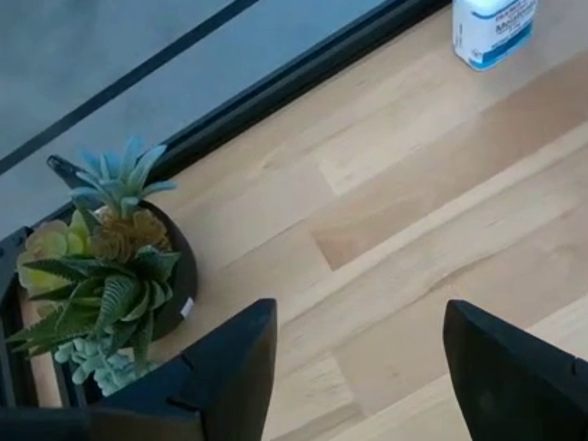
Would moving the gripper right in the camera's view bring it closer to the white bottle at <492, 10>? Yes
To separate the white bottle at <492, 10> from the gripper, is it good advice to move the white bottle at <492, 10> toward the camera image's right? Yes
